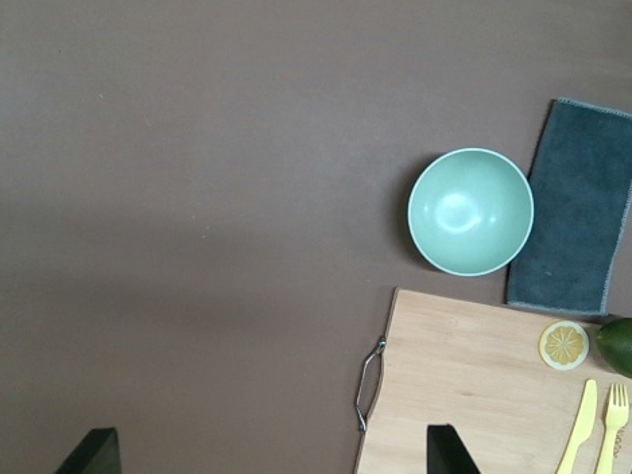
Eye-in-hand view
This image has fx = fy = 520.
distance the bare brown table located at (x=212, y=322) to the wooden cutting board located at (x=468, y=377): 11.8 inches
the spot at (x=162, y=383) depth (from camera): 23.2 inches
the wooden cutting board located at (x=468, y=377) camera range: 23.6 inches
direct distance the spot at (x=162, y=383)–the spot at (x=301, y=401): 6.3 inches
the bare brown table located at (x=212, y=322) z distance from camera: 23.1 inches
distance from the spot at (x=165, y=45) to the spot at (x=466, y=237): 15.3 inches
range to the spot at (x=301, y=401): 23.7 inches
